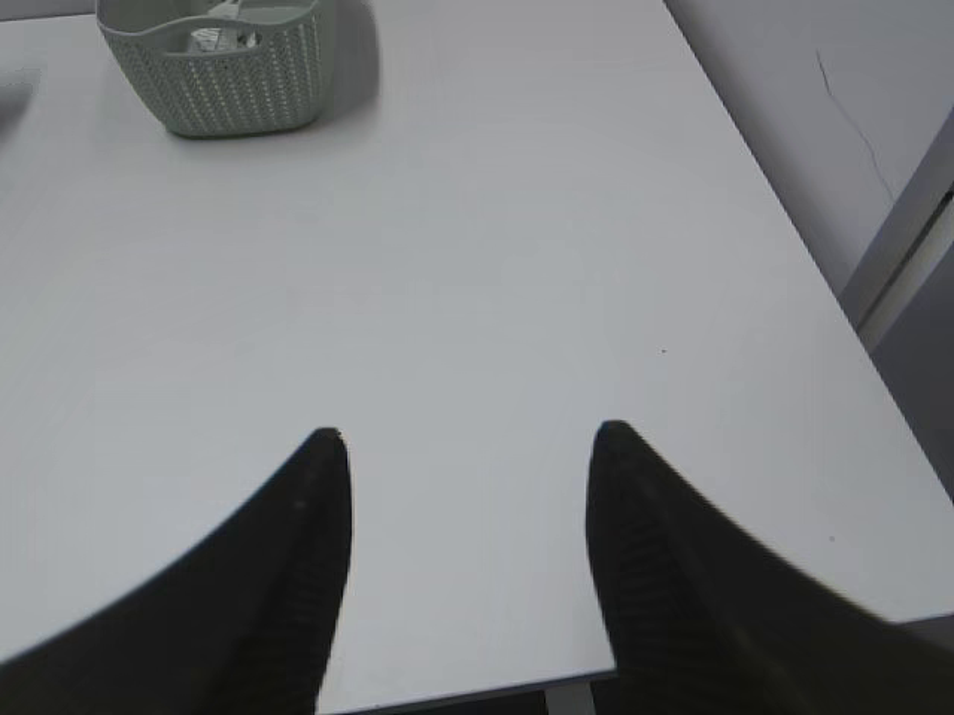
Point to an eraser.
Not in the image
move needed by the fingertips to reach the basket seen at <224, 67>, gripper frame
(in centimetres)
Left by 15.2 cm / up by 3.1 cm / forward by 40.6 cm
